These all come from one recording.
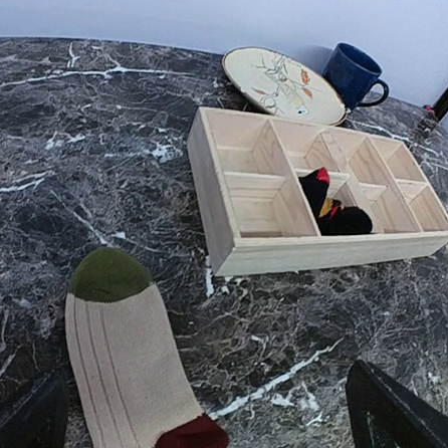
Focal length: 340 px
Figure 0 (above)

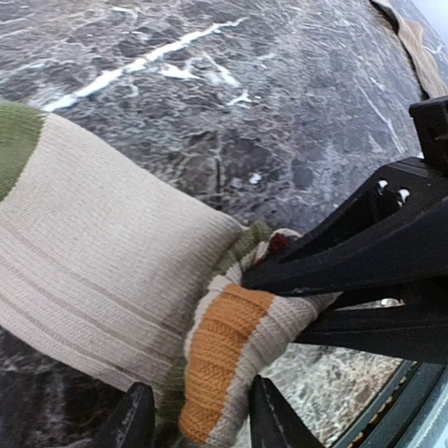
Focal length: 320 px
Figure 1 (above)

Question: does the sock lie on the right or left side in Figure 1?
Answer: left

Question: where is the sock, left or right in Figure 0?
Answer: left

